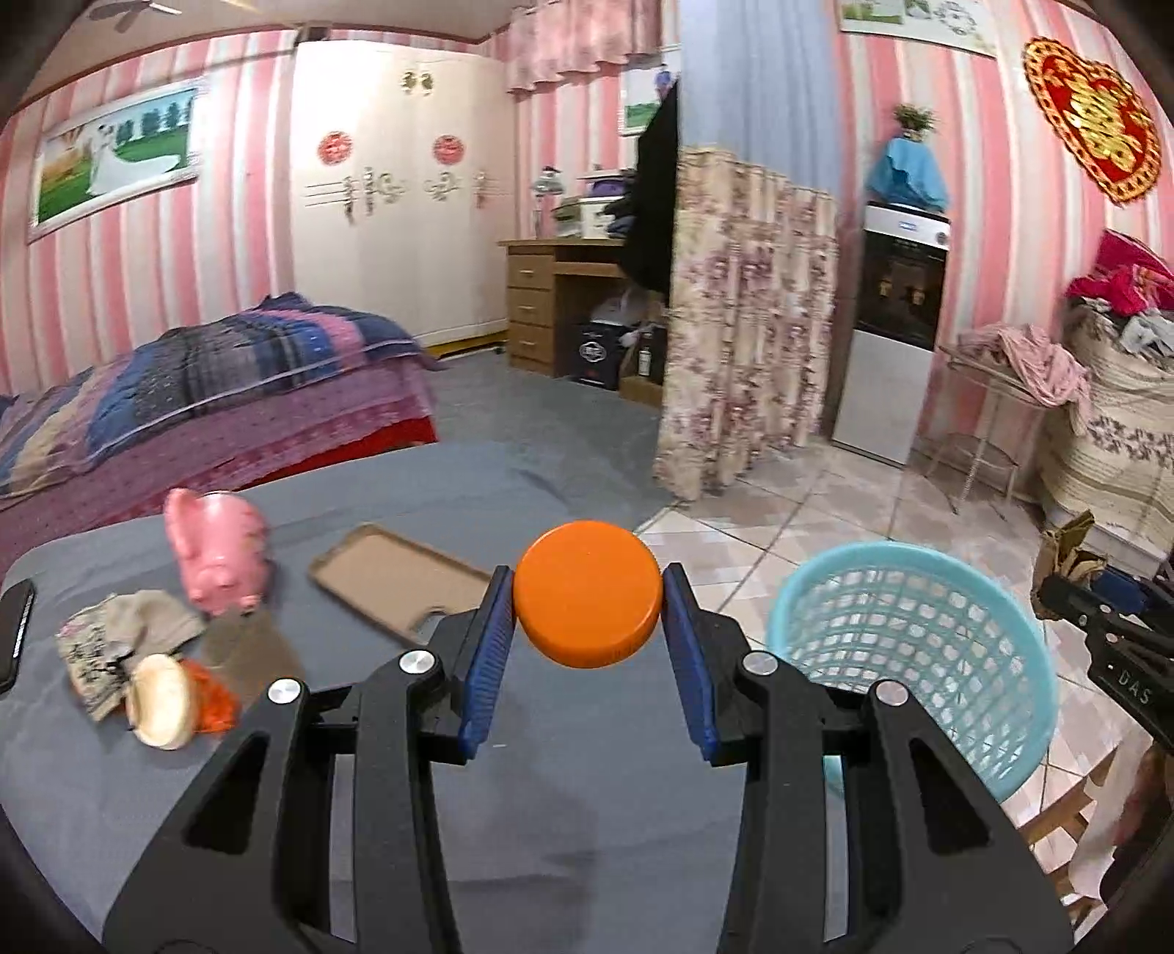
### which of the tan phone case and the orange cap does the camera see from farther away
The tan phone case is further.

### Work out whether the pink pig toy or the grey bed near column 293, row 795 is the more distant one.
The pink pig toy sits farther back.

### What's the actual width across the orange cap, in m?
My estimate is 0.036 meters.

